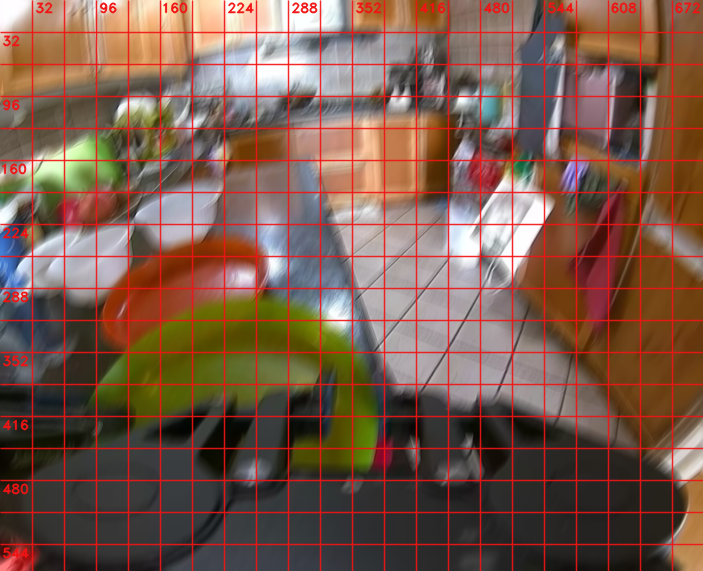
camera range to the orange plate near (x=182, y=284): 338 millimeters
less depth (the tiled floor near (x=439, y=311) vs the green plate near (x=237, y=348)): The green plate
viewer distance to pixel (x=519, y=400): 1251 millimeters
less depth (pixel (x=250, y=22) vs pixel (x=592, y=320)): Pixel (x=592, y=320)
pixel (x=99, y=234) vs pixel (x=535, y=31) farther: Pixel (x=535, y=31)
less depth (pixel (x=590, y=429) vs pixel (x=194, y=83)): Pixel (x=590, y=429)
